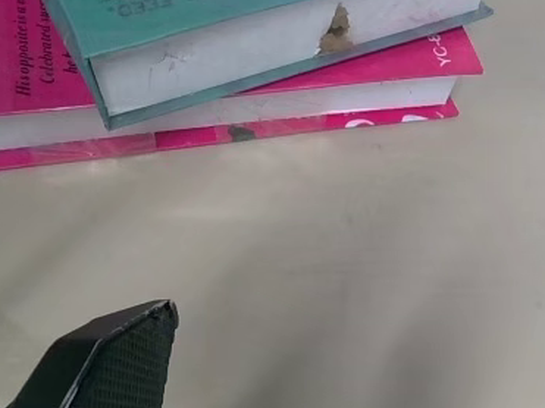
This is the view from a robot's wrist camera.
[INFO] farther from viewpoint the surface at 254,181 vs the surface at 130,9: The surface at 254,181
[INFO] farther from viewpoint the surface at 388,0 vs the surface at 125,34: The surface at 388,0
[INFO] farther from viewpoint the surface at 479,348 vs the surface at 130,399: The surface at 479,348
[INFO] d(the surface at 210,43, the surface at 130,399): 5 inches
